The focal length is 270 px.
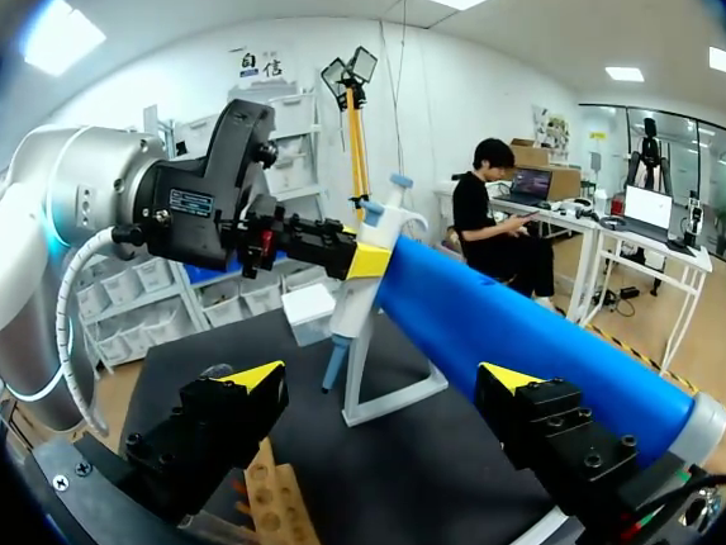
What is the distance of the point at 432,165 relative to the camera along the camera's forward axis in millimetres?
2556

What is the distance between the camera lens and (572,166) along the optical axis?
137.37 inches

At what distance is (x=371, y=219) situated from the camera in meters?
0.20

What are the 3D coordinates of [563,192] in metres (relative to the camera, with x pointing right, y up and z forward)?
(2.322, 0.953, 2.381)

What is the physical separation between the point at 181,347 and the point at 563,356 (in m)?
0.74

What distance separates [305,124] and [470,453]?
187.2cm

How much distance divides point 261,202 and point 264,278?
196.5 cm

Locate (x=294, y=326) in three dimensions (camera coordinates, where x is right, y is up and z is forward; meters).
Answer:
(-0.134, -0.104, 0.503)

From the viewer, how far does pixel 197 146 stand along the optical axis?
1385mm

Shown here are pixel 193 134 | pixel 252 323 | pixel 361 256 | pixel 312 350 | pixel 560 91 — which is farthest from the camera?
pixel 560 91

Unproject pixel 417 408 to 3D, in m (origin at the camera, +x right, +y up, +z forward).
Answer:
(0.077, -0.199, 0.349)

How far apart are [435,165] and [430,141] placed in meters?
0.27

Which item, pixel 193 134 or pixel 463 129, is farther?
pixel 463 129

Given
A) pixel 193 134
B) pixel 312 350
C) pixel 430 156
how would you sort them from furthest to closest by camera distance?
pixel 430 156 > pixel 193 134 > pixel 312 350

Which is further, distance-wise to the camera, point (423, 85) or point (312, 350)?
point (423, 85)

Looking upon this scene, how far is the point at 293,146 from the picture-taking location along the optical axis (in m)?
1.48

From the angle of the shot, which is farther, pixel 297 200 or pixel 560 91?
pixel 560 91

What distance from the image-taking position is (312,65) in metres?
1.79

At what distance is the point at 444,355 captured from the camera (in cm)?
15.3

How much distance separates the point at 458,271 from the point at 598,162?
562.9cm

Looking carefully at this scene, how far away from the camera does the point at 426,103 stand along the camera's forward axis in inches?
90.34

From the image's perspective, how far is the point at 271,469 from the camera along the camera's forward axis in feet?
0.67

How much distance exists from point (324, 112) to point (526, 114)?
2.91m
